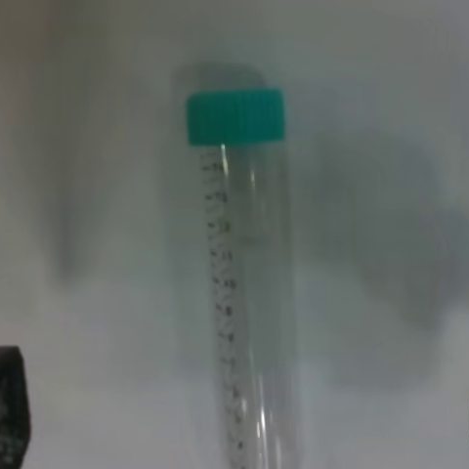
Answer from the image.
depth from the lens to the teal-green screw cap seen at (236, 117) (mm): 142
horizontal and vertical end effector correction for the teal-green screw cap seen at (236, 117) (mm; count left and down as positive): (3, -47)
